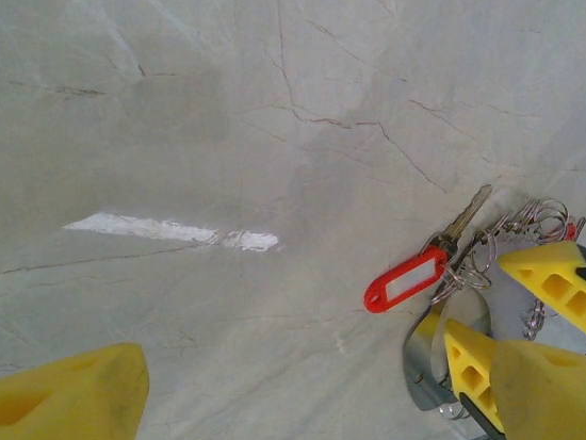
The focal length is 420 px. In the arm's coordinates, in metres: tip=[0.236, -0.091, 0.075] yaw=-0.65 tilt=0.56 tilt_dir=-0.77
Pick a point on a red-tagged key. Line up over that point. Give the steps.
Red-tagged key: at (413, 275)
Where the gripper would land: (217, 234)
Gap right in the picture ≈ 0.095 m
Gap up in the picture ≈ -0.057 m
Picture right, in the arm's axes = (cos(yaw), sin(yaw)) = (cos(-0.65), sin(-0.65)) = (0.796, -0.605)
Picture up, in the arm's axes = (-sin(yaw), cos(yaw)) = (0.605, 0.796)
Move = gap right × picture right + gap up × picture up = 0.095 × (0.796, -0.605) + (-0.057) × (0.605, 0.796) = (0.041, -0.103) m
Goal = tip + move = (0.236, -0.091) + (0.041, -0.103) = (0.277, -0.194) m
Length of the move = √(0.041² + (-0.103)²) = 0.111 m
Lined up to begin with (within 0.02 m)? 0.111 ≥ 0.02, so no
